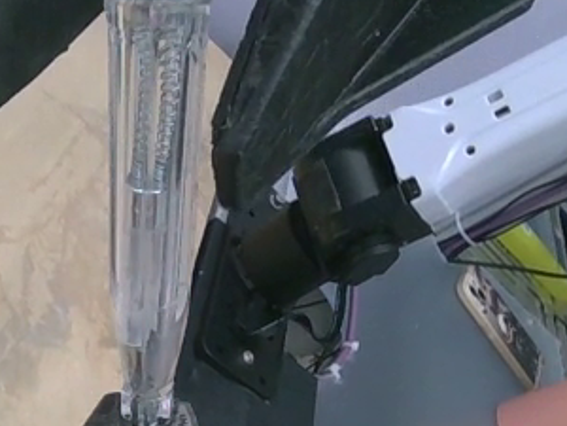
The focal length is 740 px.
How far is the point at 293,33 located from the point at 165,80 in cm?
1.7

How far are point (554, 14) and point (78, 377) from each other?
54.1cm

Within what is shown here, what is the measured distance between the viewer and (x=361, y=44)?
12.0 cm

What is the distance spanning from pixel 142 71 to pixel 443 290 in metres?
0.741

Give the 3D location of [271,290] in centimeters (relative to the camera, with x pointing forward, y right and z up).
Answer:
(53.0, -1.0, -5.6)

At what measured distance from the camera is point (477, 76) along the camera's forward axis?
2.462ft

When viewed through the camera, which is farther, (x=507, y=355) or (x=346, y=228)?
(x=507, y=355)

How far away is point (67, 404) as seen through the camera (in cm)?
38.4

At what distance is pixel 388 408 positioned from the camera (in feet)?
2.005

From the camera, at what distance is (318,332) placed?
0.579m

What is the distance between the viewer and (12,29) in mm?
117

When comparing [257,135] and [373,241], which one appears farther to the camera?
[373,241]

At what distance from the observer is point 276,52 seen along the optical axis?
3.78 inches

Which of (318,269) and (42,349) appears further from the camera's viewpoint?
(318,269)

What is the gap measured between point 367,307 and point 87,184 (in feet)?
0.952

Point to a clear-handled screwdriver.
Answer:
(154,173)

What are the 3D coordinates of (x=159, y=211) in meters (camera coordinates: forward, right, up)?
(0.099, -0.017, 0.000)

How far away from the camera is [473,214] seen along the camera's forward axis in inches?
17.88
